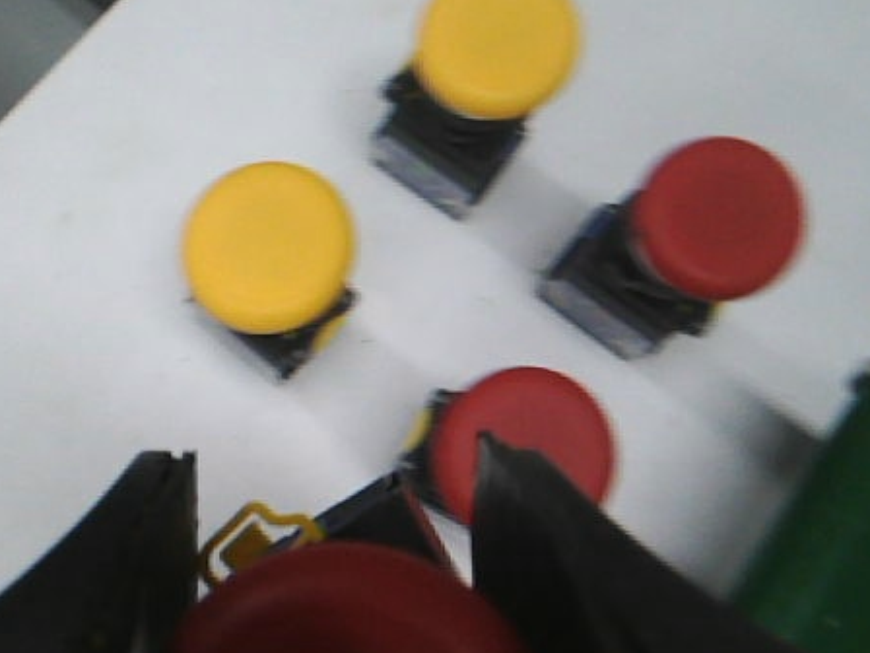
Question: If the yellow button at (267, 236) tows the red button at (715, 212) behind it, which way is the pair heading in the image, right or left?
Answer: Left

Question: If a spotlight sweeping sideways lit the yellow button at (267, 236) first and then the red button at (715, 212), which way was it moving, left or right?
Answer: Right

